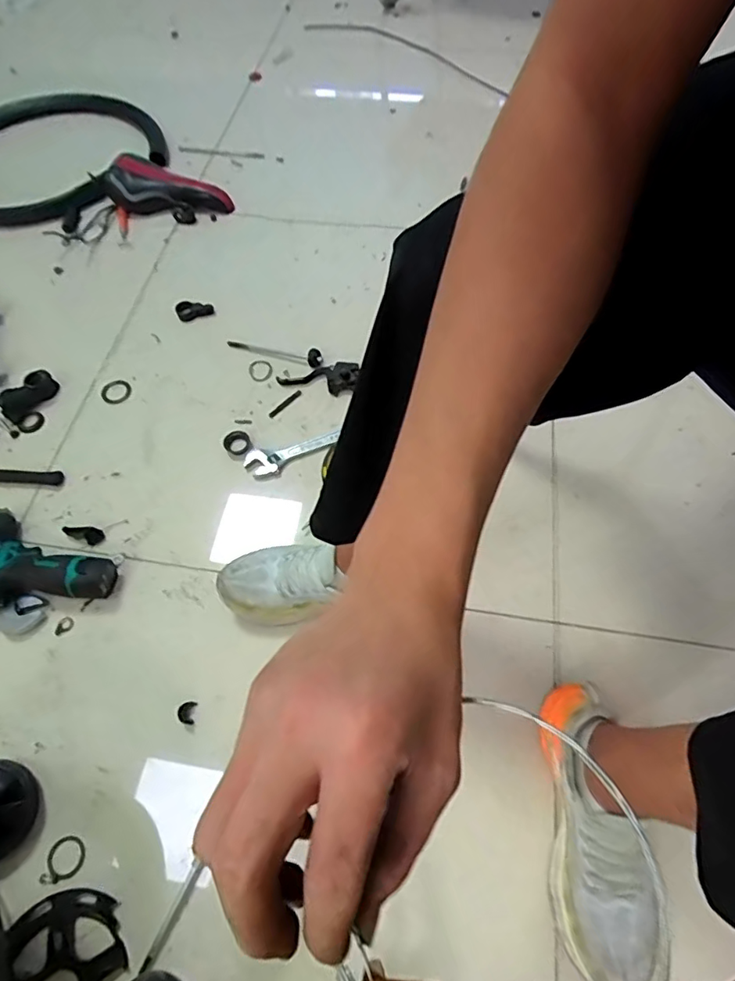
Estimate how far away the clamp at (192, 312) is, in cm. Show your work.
Edges: (176, 315), (212, 305)
True span ≈ 7.2 cm
Span in the image = √((212 - 176)² + (315 - 305)²) = 37 px
Focal length ≈ 520 px
Distance = focal length × true span / span in the image = 520 × 7.2 / 37 = 101.2 cm
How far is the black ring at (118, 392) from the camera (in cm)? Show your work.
Edges: (100, 392), (131, 392)
True span ≈ 5.4 cm
Span in the image = 131 - 100 = 31 px
Distance = focal length × true span / span in the image = 520 × 5.4 / 31 = 90.6 cm
